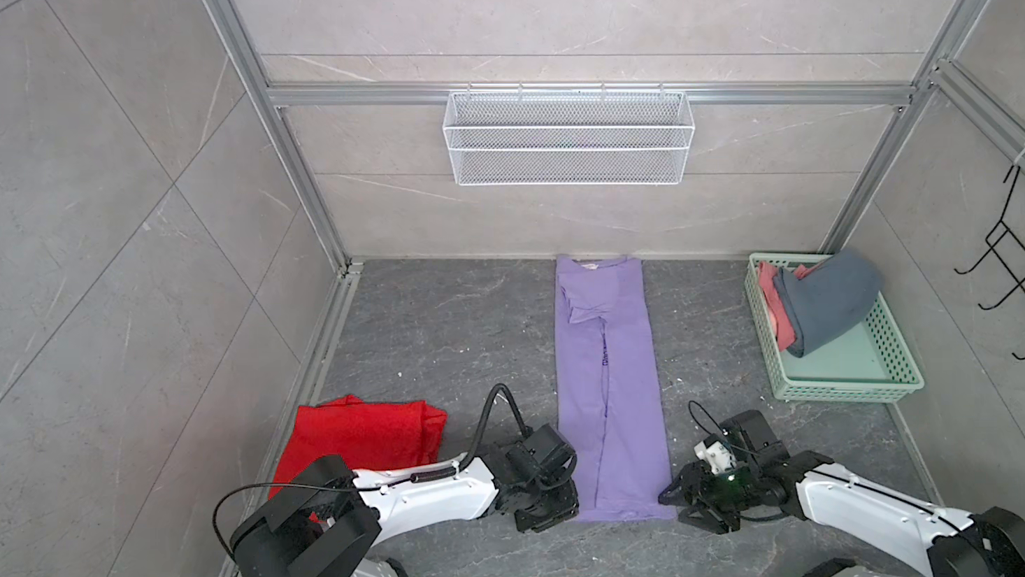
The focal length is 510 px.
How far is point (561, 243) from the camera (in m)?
1.234
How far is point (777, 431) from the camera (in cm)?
95.1
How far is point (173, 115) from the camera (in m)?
0.734
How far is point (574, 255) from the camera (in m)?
1.253
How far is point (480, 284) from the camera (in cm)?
118.4
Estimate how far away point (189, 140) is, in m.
0.782
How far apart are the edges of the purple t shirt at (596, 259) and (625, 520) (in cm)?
59.2
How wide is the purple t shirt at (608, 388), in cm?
19.7
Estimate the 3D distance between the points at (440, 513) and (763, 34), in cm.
89.4
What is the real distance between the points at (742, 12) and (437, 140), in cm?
55.0
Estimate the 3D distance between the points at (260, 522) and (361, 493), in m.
0.089
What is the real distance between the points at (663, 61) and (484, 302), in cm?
61.0
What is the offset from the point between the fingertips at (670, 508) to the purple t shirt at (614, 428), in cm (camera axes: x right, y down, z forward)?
-8.3, -10.8, 9.7
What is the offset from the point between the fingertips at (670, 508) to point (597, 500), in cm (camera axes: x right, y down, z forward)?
-12.0, -0.8, 1.3
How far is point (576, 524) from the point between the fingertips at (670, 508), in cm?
15.8
